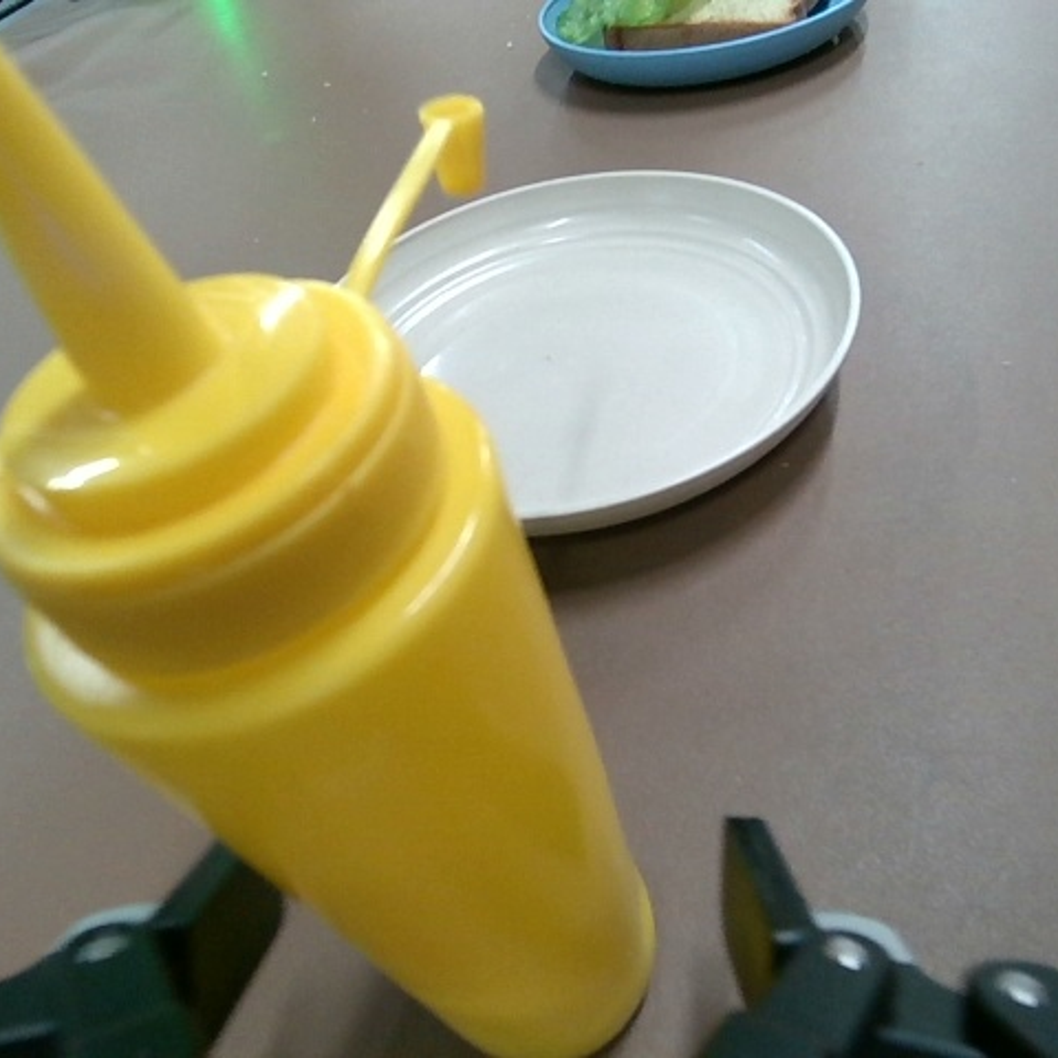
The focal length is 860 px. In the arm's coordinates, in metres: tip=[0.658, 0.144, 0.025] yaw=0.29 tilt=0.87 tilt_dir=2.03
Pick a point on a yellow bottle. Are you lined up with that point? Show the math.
Yellow bottle: at (329, 686)
Where the gripper would land if it went straight down: (509, 842)
Gap right in the image ≈ 0.010 m (as if seen from straight overhead; perspective puts the point's pixel left of the landing spot)
Gap up in the image ≈ -0.027 m (as if seen from straight overhead; perspective puts the point's pixel above the landing spot)
Image right, in the arm's axes = (cos(yaw), sin(yaw)) = (cos(0.29), sin(0.29)) = (0.958, 0.286)
Image up, in the arm's axes = (-sin(yaw), cos(yaw)) = (-0.286, 0.958)
Move = gap right × image right + gap up × image up = 0.010 × (0.958, 0.286) + (-0.027) × (-0.286, 0.958) = (0.017, -0.023) m
Goal = tip + move = (0.658, 0.144) + (0.017, -0.023) = (0.675, 0.121) m
Distance to move = √(0.017² + (-0.023)²) = 0.029 m
Lined up (within 0.02 m)? 0.029 ≥ 0.02, so no
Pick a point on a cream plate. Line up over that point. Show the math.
Cream plate: at (627, 340)
Where the gripper would land if it went straight down: (509, 842)
Gap right in the image ≈ 0.031 m
Gap up in the image ≈ 0.193 m
Image right, in the arm's axes = (cos(yaw), sin(yaw)) = (cos(0.29), sin(0.29)) = (0.958, 0.286)
Image up, in the arm's axes = (-sin(yaw), cos(yaw)) = (-0.286, 0.958)
Move = gap right × image right + gap up × image up = 0.031 × (0.958, 0.286) + 0.193 × (-0.286, 0.958) = (-0.025, 0.194) m
Goal = tip + move = (0.658, 0.144) + (-0.025, 0.194) = (0.633, 0.338) m
Distance to move = √((-0.025)² + 0.194²) = 0.196 m
Lined up to begin with (within 0.02 m)? 0.196 ≥ 0.02, so no
